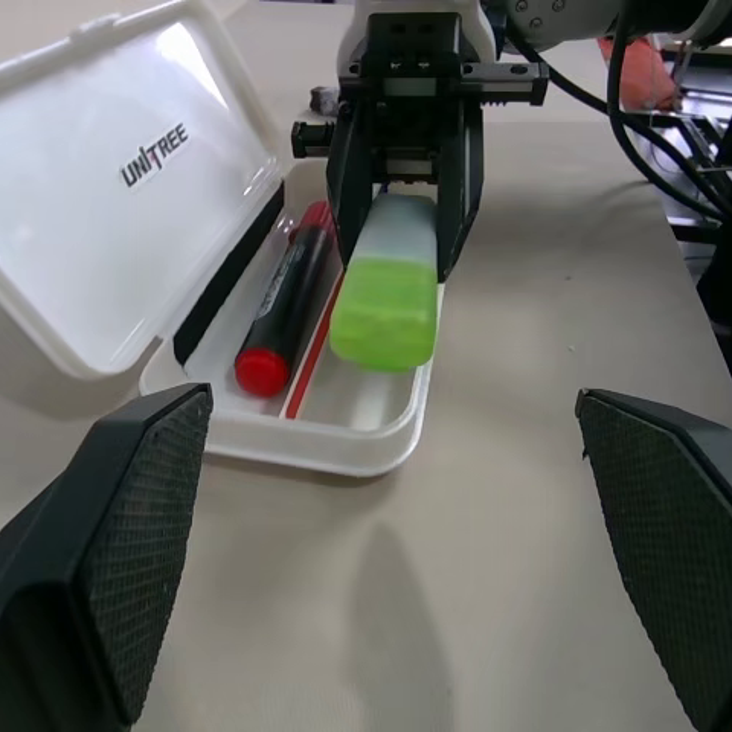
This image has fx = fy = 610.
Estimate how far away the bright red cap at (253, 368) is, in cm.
20.0
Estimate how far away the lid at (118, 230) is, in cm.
17.3
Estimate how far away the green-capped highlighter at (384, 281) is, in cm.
17.4
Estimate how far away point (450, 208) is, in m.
0.20
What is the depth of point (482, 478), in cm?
18.0
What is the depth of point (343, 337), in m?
0.16
